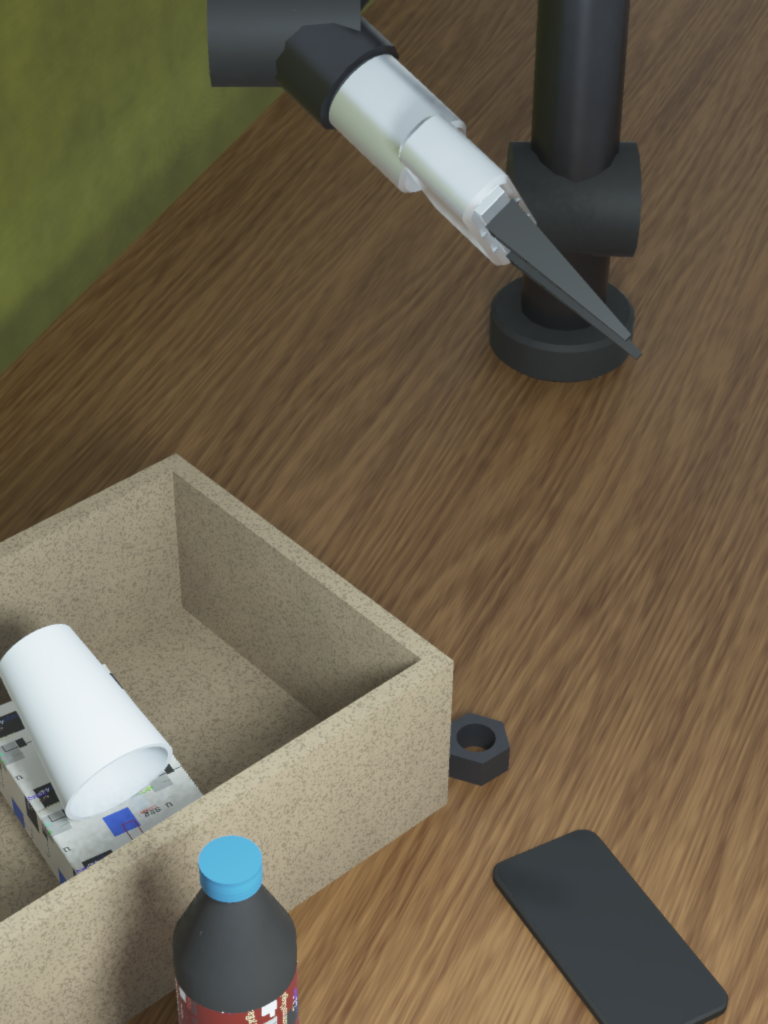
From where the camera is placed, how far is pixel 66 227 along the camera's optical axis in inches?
71.97

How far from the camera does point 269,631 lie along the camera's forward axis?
51.18 inches

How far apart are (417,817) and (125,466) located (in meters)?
0.407

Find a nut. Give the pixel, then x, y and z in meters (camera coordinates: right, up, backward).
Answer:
[481,737], at (0.061, -0.141, -1.280)

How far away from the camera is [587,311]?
1244 millimetres

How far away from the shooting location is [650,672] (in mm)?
1341

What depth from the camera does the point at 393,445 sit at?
152.7 cm

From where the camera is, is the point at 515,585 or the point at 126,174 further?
the point at 126,174

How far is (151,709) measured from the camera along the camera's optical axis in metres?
1.304

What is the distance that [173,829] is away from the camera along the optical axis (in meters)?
1.071

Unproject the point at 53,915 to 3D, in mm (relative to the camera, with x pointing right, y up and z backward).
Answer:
(-166, -203, -1027)

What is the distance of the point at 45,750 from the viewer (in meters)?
1.149

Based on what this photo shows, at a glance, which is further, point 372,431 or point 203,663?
point 372,431

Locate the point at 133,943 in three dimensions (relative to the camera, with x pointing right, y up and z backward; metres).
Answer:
(-0.134, -0.230, -1.089)

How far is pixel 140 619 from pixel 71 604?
0.067 m

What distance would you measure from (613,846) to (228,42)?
54.4 centimetres

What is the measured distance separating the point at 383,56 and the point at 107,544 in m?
0.351

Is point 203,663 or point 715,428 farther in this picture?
point 715,428

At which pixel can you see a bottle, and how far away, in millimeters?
(235,944), 971 millimeters
